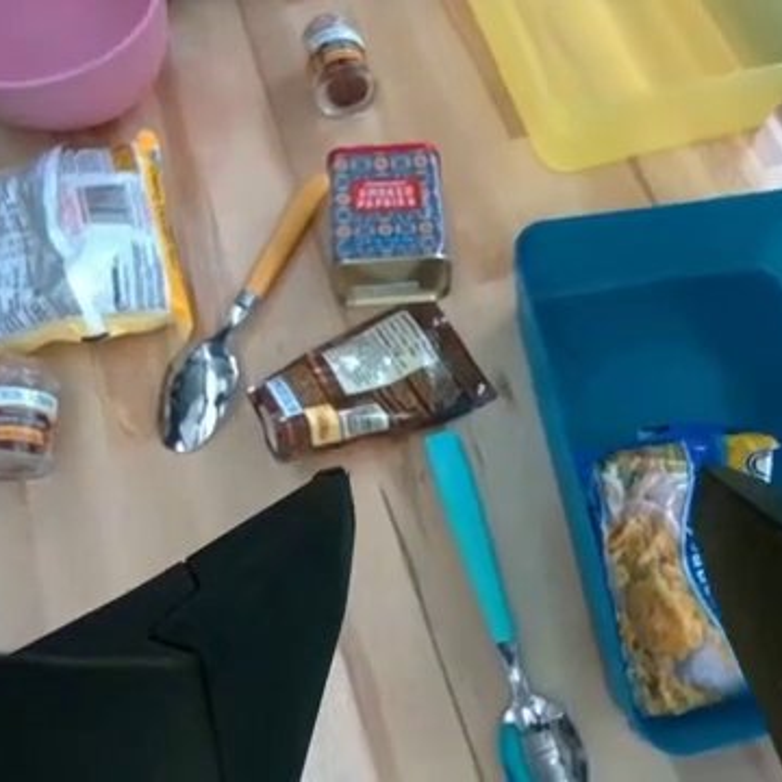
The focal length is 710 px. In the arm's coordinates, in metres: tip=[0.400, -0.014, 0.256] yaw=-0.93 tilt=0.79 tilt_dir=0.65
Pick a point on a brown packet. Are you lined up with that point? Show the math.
Brown packet: at (370, 389)
Spot straight below the gripper: (502, 644)
Error right in the image: about -0.069 m
Error up in the image: about 0.128 m
Image right, in the arm's axes = (cos(yaw), sin(yaw)) = (cos(-0.93), sin(-0.93)) = (0.598, -0.802)
Image up, in the arm's axes = (-sin(yaw), cos(yaw)) = (0.802, 0.598)
Move = error right * image right + error up * image up = -0.069 * (0.598, -0.802) + 0.128 * (0.802, 0.598) = (0.061, 0.132) m
Target = tip + move = (0.400, -0.014) + (0.061, 0.132) = (0.461, 0.118) m
Length of the move = sqrt(0.061^2 + 0.132^2) = 0.145 m
Lined up (within 0.02 m)? 0.145 >= 0.02, so no
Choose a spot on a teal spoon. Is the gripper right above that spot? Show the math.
Teal spoon: at (483, 576)
Spot straight below the gripper: (502, 644)
Error right in the image: about -0.010 m
Error up in the image: about 0.032 m
Image right, in the arm's axes = (cos(yaw), sin(yaw)) = (cos(-0.93), sin(-0.93)) = (0.598, -0.802)
Image up, in the arm's axes = (-sin(yaw), cos(yaw)) = (0.802, 0.598)
Move = error right * image right + error up * image up = -0.010 * (0.598, -0.802) + 0.032 * (0.802, 0.598) = (0.020, 0.027) m
Target = tip + move = (0.400, -0.014) + (0.020, 0.027) = (0.420, 0.013) m
Length of the move = sqrt(0.020^2 + 0.027^2) = 0.034 m
Lined up (within 0.02 m)? 0.034 >= 0.02, so no
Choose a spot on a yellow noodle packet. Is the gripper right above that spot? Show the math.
Yellow noodle packet: at (665, 576)
Spot straight below the gripper: (502, 644)
Error right in the image: about 0.076 m
Error up in the image: about 0.028 m
Image right, in the arm's axes = (cos(yaw), sin(yaw)) = (cos(-0.93), sin(-0.93)) = (0.598, -0.802)
Image up, in the arm's axes = (-sin(yaw), cos(yaw)) = (0.802, 0.598)
Move = error right * image right + error up * image up = 0.076 * (0.598, -0.802) + 0.028 * (0.802, 0.598) = (0.068, -0.044) m
Target = tip + move = (0.400, -0.014) + (0.068, -0.044) = (0.468, -0.058) m
Length of the move = sqrt(0.068^2 + (-0.044)^2) = 0.081 m
Lined up (within 0.02 m)? 0.081 >= 0.02, so no
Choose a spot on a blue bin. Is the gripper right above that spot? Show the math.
Blue bin: at (696, 326)
Spot straight below the gripper: (502, 644)
Error right in the image: about 0.118 m
Error up in the image: about 0.179 m
Image right, in the arm's axes = (cos(yaw), sin(yaw)) = (cos(-0.93), sin(-0.93)) = (0.598, -0.802)
Image up, in the arm's axes = (-sin(yaw), cos(yaw)) = (0.802, 0.598)
Move = error right * image right + error up * image up = 0.118 * (0.598, -0.802) + 0.179 * (0.802, 0.598) = (0.214, 0.012) m
Target = tip + move = (0.400, -0.014) + (0.214, 0.012) = (0.614, -0.002) m
Length of the move = sqrt(0.214^2 + 0.012^2) = 0.214 m
Lined up (within 0.02 m)? 0.214 >= 0.02, so no
